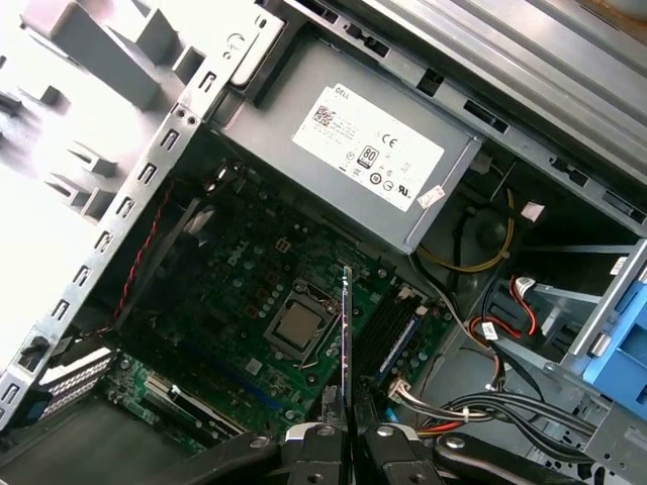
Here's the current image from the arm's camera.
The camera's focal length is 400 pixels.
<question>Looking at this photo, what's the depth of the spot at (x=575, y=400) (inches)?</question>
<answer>13.2 in</answer>
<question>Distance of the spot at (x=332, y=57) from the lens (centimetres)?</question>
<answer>22.9 cm</answer>
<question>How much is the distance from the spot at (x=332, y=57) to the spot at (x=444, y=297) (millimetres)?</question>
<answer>231 mm</answer>
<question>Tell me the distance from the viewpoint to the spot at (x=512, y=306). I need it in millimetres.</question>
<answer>372 mm</answer>
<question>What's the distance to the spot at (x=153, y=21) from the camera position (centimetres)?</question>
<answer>34.6 cm</answer>
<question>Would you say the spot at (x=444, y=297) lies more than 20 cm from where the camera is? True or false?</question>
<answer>True</answer>
